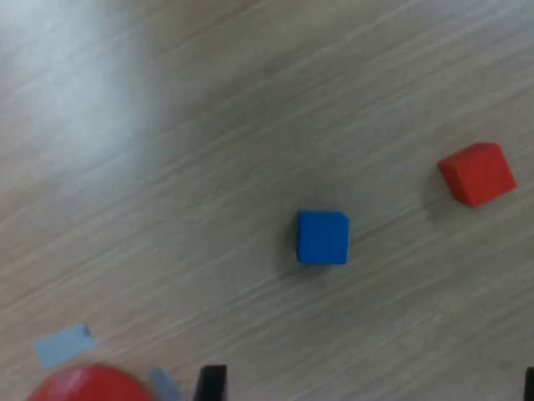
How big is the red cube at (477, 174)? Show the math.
Real size ≈ 3.1 cm
Edge pixels: (465, 148), (490, 199)
Size in the image = √((490 - 465)² + (199 - 148)²) = 57 px
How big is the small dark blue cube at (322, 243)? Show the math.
Real size ≈ 2.8 cm
Edge pixels: (322, 263), (323, 211)
Size in the image = √((323 - 322)² + (263 - 211)²) = 52 px
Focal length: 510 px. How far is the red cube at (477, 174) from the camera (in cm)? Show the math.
Distance from the camera = focal length × real size / size in the image = 510 × 3.1 / 57 = 27.7 cm
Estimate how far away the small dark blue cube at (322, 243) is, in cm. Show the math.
Distance from the camera = focal length × real size / size in the image = 510 × 2.8 / 52 = 27.5 cm
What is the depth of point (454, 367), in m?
0.307
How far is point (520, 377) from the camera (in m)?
0.308
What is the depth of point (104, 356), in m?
0.301
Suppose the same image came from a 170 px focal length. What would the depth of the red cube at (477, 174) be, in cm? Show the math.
Distance from the camera = focal length × real size / size in the image = 170 × 3.1 / 57 = 9.2 cm
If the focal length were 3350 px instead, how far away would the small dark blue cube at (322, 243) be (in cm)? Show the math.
Distance from the camera = focal length × real size / size in the image = 3350 × 2.8 / 52 = 180.4 cm
